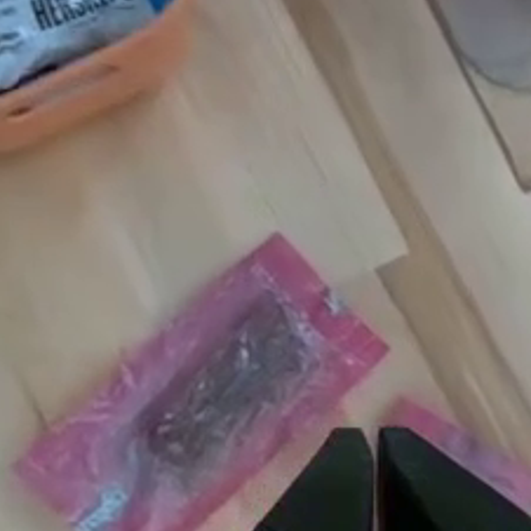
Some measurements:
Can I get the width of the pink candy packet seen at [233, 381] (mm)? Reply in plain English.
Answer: The span of the pink candy packet seen at [233, 381] from edge to edge is 54 millimetres.
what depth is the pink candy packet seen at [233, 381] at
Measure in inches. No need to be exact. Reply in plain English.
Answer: Along the camera's viewing axis, the pink candy packet seen at [233, 381] is 10 inches out.
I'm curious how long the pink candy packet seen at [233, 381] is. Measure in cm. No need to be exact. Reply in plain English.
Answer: The longest measurement of the pink candy packet seen at [233, 381] is around 11 centimetres.
